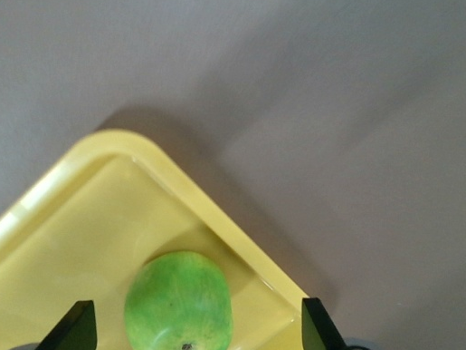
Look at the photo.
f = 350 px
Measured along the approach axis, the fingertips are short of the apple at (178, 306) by 5.4 cm.
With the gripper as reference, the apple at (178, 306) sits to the left.
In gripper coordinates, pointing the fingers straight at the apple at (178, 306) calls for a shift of 1.6 cm to the left and 2.7 cm down.
